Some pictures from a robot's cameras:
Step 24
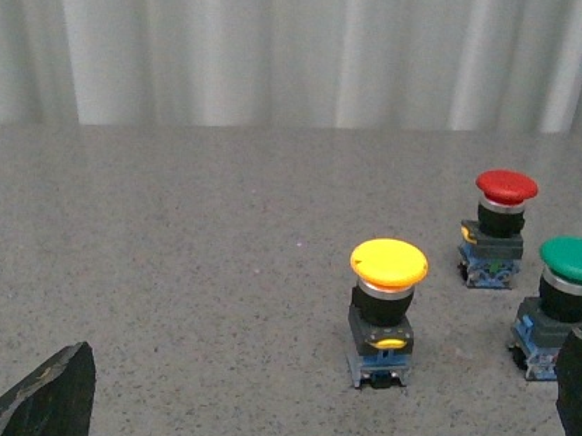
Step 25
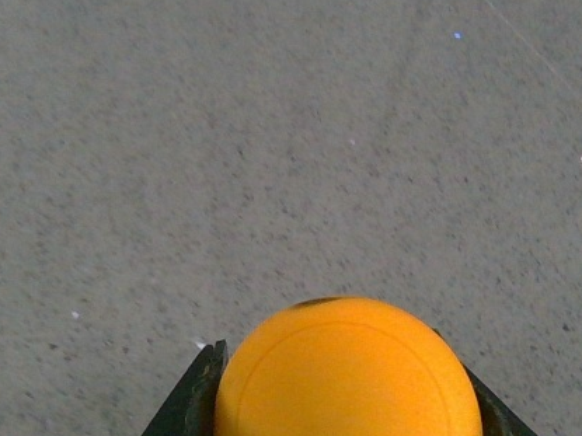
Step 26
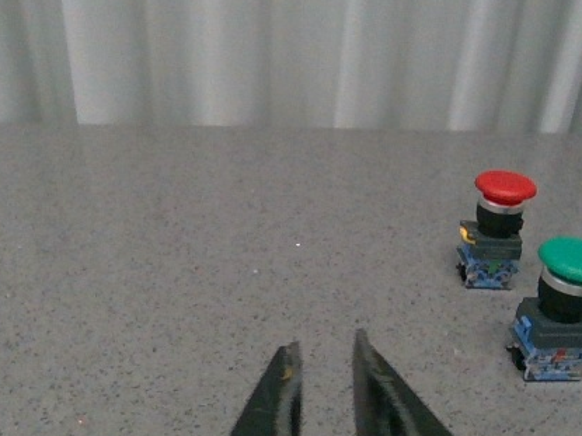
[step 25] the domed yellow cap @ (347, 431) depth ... 2.9 in.
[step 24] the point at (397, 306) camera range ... 11.2 in.
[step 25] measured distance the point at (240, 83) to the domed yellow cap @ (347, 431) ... 11.9 in.
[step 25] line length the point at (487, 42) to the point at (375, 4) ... 3.4 in.
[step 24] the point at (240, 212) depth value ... 19.3 in.
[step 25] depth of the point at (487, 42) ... 15.8 in.
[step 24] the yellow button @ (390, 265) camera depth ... 11.1 in.
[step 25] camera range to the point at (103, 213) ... 10.9 in.
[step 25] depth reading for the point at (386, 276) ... 10.6 in.
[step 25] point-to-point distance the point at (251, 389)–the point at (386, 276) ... 7.8 in.
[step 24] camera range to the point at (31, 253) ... 16.5 in.
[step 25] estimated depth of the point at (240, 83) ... 13.8 in.
